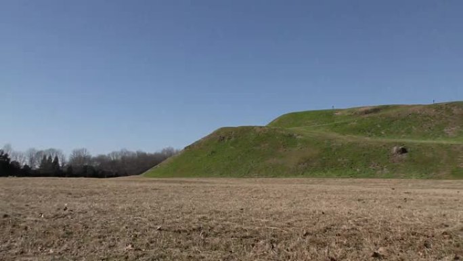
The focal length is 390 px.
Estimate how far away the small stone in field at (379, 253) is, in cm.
930.5
